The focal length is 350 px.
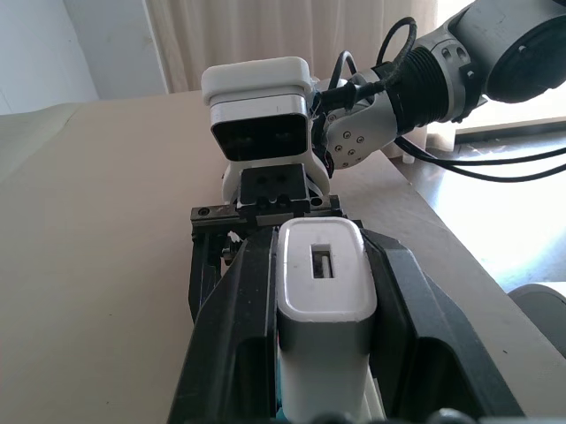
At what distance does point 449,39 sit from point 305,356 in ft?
0.80

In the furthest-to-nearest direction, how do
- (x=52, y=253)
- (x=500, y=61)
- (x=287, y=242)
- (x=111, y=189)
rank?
(x=111, y=189)
(x=52, y=253)
(x=500, y=61)
(x=287, y=242)

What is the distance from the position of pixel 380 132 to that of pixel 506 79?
8.4 centimetres

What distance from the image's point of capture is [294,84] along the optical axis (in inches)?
5.90

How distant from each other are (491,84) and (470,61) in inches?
0.82

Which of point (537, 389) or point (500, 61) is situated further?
point (500, 61)

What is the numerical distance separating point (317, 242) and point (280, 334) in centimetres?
2.6

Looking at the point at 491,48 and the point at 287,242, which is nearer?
the point at 287,242

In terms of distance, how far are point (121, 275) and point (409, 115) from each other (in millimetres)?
240

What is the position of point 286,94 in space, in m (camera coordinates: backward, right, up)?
(-0.150, 0.001, 0.051)

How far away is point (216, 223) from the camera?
18.3 centimetres

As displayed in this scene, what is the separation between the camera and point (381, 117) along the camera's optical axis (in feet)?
0.81

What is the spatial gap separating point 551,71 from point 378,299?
23.6 cm

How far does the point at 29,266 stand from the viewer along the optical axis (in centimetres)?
27.6

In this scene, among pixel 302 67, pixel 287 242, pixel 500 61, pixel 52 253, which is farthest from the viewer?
pixel 52 253

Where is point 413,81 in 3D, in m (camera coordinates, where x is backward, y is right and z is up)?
(-0.240, 0.090, 0.091)

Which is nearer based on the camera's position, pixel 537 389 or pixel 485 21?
pixel 537 389

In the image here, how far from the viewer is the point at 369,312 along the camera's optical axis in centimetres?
7.2

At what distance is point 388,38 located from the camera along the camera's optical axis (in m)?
0.29

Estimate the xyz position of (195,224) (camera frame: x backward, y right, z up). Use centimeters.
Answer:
(-18.5, -4.6, -0.6)

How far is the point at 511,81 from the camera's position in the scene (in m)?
0.22

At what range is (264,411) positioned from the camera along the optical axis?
0.07 meters

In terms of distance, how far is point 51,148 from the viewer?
491 millimetres
